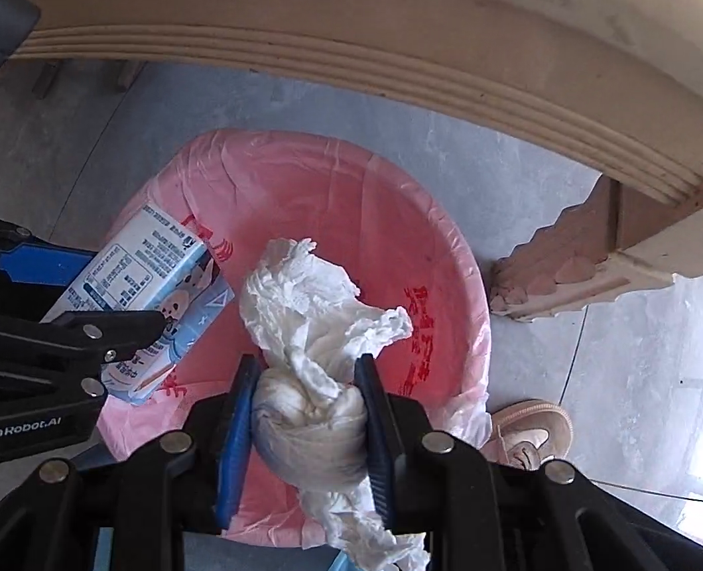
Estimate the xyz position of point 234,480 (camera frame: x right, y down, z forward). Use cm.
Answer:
(-2.4, 4.2, 7.7)

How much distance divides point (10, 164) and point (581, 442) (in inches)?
42.47

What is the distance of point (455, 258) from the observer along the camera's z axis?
230mm

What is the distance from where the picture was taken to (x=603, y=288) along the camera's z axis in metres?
0.28

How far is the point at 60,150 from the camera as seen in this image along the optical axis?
55.9 cm

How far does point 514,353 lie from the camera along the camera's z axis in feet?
1.59

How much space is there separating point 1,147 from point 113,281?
0.79m

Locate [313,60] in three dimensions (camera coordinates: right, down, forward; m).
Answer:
(-0.014, -0.092, 0.149)

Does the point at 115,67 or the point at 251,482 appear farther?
the point at 115,67

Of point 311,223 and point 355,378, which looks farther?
point 311,223

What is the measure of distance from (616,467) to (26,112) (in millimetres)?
1223

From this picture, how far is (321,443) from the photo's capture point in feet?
0.29

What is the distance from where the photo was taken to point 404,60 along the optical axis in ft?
0.44

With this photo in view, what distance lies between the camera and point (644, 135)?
4.54 inches

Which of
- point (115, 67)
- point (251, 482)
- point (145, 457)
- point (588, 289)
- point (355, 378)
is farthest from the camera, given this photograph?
point (115, 67)

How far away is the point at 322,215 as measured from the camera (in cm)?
33.1

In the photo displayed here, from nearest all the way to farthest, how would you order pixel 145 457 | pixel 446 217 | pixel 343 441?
pixel 145 457 < pixel 343 441 < pixel 446 217

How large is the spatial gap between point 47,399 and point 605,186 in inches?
12.36

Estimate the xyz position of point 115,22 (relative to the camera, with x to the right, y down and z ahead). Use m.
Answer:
(-0.109, -0.125, 0.138)

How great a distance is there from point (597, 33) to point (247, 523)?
0.27 metres

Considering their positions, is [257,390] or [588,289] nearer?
[257,390]

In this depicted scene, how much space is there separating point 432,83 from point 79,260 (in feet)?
0.55

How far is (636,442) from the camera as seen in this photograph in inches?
18.22
